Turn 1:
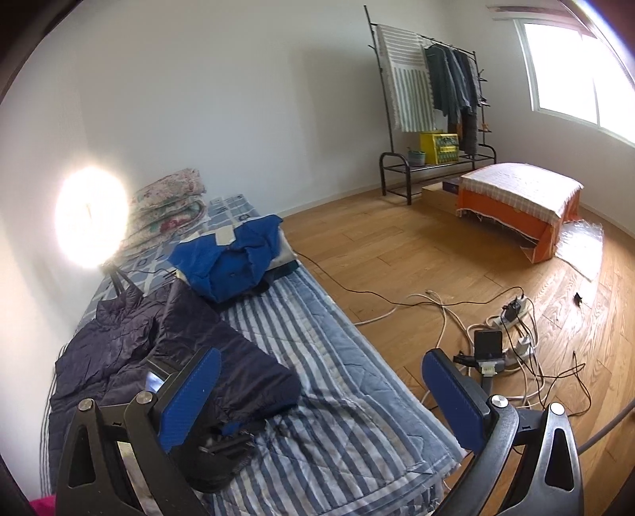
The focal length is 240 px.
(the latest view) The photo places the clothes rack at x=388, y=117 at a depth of 1.5 metres.
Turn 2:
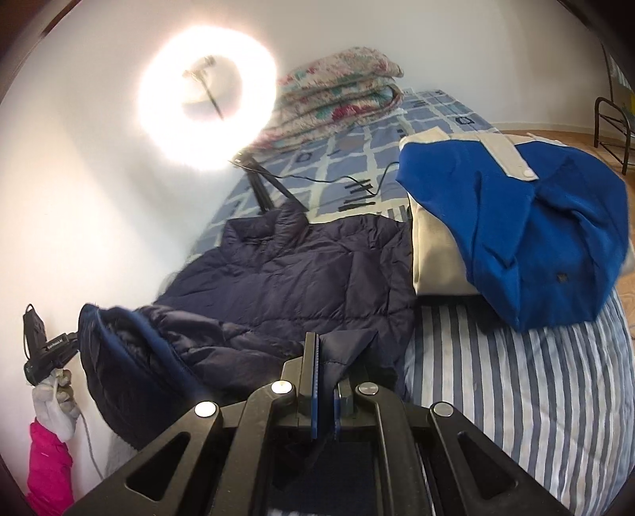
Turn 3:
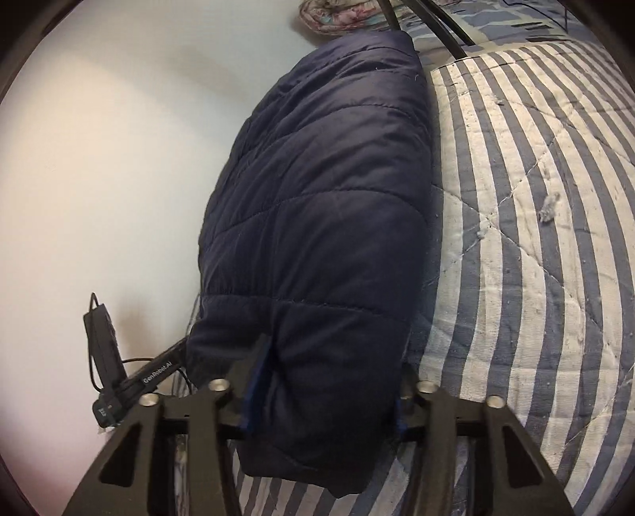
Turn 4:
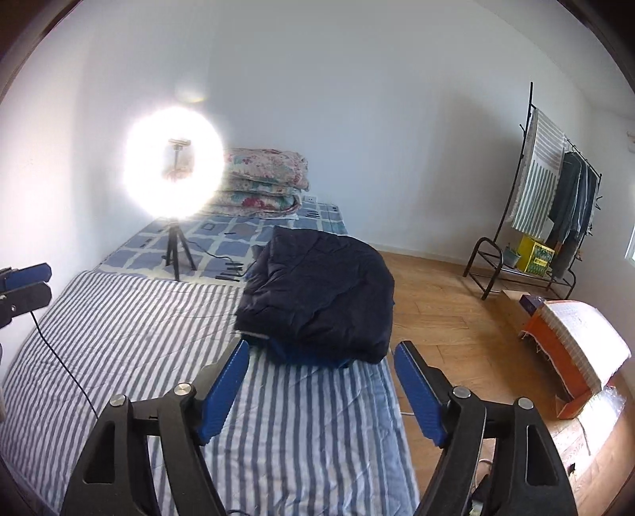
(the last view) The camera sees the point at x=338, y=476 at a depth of 0.3 metres.
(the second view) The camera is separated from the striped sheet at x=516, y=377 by 0.2 metres.
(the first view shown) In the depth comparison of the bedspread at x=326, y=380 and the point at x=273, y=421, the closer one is the point at x=273, y=421.
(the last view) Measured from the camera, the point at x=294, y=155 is 1.2 metres away.
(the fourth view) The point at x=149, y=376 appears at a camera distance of 0.4 metres.
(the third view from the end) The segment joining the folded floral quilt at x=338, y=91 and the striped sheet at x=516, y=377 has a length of 1.0 metres.
